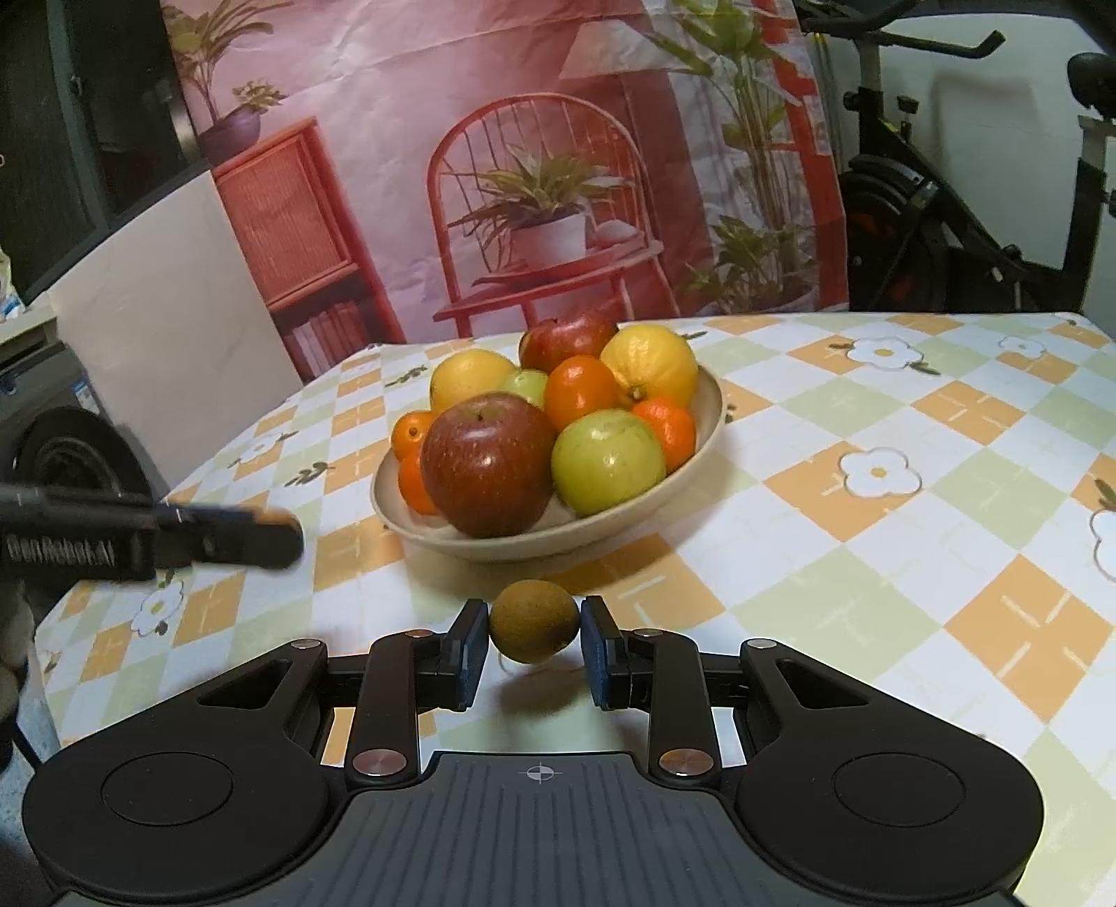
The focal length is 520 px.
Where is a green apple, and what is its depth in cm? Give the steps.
Pixel: (606, 458)
Edge pixels: (554, 480), (656, 437)
Size in pixels = √((656 - 554)² + (480 - 437)²) = 111 px
Actual size ≈ 4.5 cm
Depth = focal length × actual size / size in pixels = 520 × 4.5 / 111 = 21.1 cm
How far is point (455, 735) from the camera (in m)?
0.163
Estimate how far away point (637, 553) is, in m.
0.212
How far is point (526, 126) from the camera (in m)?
0.754
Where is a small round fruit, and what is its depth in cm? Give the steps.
Pixel: (532, 621)
Edge pixels: (509, 585), (554, 653)
Size in pixels = √((554 - 509)² + (653 - 585)²) = 82 px
Actual size ≈ 2.3 cm
Depth = focal length × actual size / size in pixels = 520 × 2.3 / 82 = 14.6 cm
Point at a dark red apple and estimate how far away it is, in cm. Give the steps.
Pixel: (486, 451)
Edge pixels: (419, 460), (550, 468)
Size in pixels = √((550 - 419)² + (468 - 460)²) = 131 px
Actual size ≈ 5.7 cm
Depth = focal length × actual size / size in pixels = 520 × 5.7 / 131 = 22.6 cm
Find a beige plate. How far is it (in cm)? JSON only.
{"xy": [559, 530], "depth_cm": 19.5}
